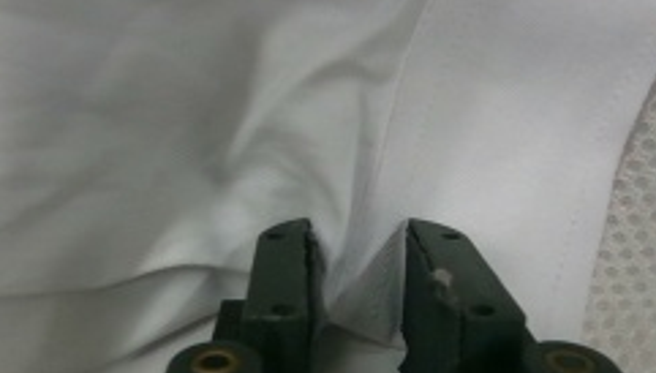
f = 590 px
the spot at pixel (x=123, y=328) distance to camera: 11.6 cm.
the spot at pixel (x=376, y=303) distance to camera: 11.2 cm.
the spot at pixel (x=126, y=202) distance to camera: 11.8 cm.
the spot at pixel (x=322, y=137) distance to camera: 12.1 cm.
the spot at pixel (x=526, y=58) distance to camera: 12.7 cm.
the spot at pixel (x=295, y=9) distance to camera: 13.2 cm.
